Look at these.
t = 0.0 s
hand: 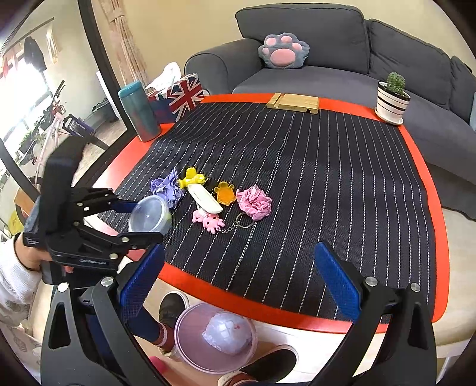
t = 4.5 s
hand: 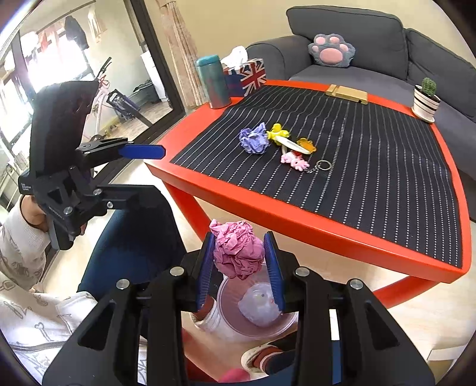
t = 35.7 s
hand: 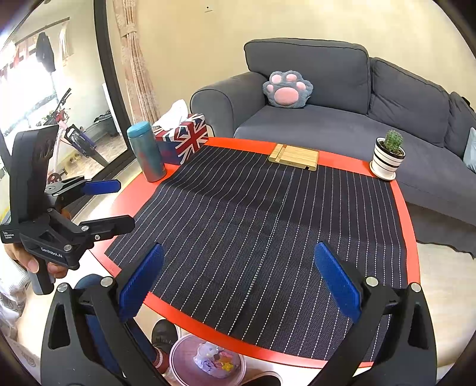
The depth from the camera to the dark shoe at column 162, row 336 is forty-eight centimetres.
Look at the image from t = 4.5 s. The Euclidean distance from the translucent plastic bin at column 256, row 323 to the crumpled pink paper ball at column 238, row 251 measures fifty-four centimetres.
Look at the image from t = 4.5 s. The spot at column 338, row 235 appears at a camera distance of nineteen centimetres.
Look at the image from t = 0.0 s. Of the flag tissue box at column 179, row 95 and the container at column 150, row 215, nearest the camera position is the container.
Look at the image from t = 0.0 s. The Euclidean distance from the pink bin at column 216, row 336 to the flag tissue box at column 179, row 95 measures seventy-four centimetres.
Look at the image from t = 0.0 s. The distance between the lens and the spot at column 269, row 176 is twenty-seven centimetres.
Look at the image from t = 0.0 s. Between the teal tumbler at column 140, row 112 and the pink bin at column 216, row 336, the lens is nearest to the teal tumbler.
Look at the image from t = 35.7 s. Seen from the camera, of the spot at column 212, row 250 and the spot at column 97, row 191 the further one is the spot at column 212, row 250.
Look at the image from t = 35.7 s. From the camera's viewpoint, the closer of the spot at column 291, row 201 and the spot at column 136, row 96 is the spot at column 291, row 201.
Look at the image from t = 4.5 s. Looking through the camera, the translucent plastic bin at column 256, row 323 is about forty-eight centimetres away.
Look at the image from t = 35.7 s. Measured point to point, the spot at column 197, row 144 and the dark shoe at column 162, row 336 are seventy centimetres apart.
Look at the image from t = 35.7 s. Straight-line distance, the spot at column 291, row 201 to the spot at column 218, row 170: twenty centimetres.
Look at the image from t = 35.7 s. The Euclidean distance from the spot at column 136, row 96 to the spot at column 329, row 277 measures one hundred fifty-five centimetres.
